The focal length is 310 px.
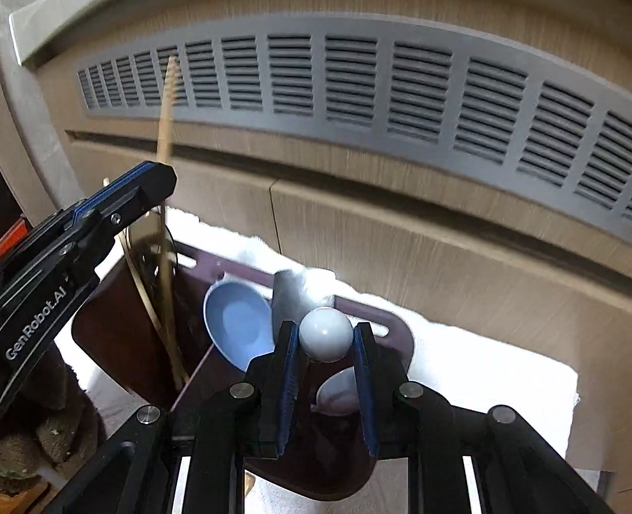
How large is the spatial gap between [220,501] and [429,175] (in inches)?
7.29

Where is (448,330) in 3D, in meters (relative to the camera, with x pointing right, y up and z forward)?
(0.115, -0.064, 0.249)

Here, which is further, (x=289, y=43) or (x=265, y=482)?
(x=265, y=482)

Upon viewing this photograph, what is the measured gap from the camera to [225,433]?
6.2cm

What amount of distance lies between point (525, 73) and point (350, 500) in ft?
0.908

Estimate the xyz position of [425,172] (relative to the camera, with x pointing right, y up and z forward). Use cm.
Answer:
(6.6, 5.1, 17.5)

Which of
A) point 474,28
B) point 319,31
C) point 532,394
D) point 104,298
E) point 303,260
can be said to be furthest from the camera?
point 303,260

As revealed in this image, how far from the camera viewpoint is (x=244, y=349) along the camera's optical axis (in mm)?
155

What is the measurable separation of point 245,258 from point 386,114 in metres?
0.197

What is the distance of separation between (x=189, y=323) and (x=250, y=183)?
0.131m

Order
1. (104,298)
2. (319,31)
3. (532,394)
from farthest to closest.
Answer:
(532,394)
(104,298)
(319,31)

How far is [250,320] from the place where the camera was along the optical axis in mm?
155

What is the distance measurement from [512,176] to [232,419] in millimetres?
177

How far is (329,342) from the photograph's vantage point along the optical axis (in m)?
0.108

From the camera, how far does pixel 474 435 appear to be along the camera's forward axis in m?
0.062

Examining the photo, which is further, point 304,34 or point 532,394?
point 532,394

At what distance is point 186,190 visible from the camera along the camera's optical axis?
319mm

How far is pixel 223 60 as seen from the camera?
0.580ft

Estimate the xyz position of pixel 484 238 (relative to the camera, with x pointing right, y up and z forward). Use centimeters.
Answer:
(11.8, 1.2, 19.5)

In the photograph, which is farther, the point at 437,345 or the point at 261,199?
the point at 261,199

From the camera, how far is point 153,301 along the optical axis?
18.2cm

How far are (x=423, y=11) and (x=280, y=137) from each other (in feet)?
0.424

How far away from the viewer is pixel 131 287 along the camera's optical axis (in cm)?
18.4
